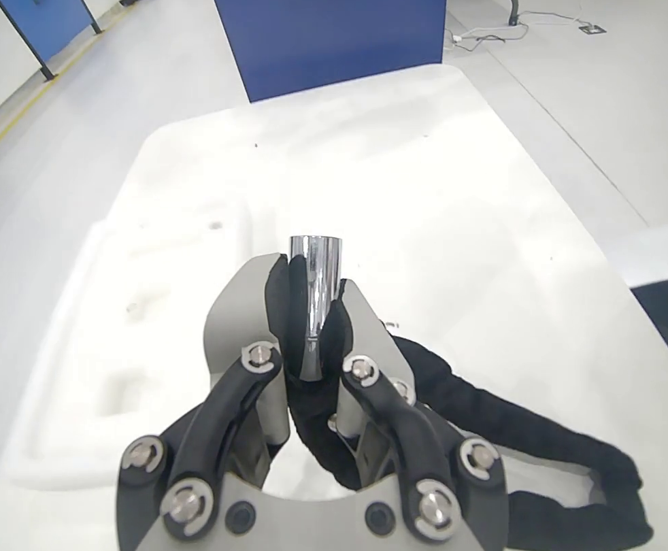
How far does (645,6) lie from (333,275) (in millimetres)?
3412

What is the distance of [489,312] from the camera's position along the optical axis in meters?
0.290

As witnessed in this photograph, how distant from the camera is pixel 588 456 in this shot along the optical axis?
205 mm

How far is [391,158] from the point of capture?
1.479 feet

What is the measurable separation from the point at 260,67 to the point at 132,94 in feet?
8.085

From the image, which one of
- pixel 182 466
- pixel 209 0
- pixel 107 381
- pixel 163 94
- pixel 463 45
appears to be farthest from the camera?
pixel 209 0

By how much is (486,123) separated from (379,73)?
305mm

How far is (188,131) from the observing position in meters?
0.609

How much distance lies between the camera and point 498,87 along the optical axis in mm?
1712

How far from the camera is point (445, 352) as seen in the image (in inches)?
10.81

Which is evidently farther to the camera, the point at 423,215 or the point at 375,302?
the point at 423,215

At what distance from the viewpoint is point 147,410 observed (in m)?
0.258

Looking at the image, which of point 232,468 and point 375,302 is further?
point 375,302

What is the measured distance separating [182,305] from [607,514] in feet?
1.190

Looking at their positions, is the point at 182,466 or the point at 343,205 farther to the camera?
the point at 343,205

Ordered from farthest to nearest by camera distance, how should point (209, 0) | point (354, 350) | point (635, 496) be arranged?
point (209, 0), point (635, 496), point (354, 350)

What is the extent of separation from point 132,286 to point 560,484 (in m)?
0.413

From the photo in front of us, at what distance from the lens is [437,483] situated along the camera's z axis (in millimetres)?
62

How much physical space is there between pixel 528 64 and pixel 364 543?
2380 mm

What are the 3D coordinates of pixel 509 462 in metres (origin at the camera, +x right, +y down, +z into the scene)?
(0.120, 0.128, 0.218)

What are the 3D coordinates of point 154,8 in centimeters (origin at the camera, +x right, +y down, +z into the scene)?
(-237.8, -355.7, 409.8)

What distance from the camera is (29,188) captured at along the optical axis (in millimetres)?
1863

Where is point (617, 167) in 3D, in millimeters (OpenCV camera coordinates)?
(1092, -416, 1263)
